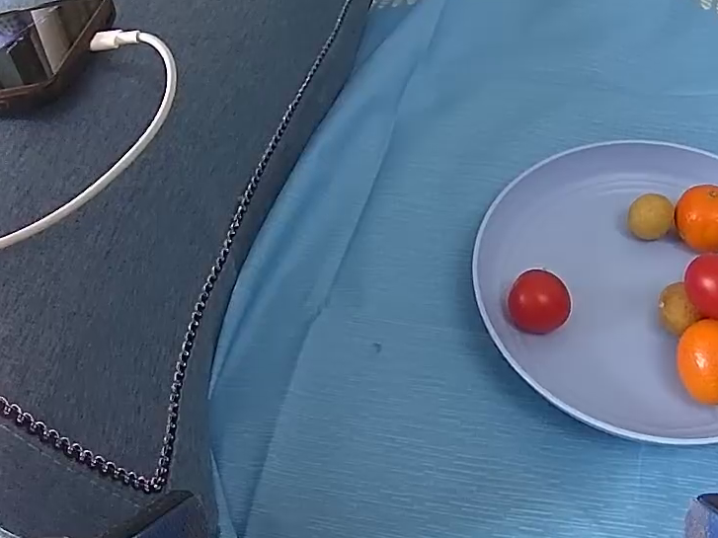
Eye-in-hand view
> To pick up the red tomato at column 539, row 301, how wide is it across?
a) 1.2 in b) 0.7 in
a
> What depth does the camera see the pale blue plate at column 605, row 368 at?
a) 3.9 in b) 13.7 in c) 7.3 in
b
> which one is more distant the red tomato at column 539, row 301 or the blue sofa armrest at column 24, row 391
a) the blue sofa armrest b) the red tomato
b
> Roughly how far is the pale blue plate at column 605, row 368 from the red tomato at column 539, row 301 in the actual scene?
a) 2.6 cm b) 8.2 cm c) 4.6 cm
c
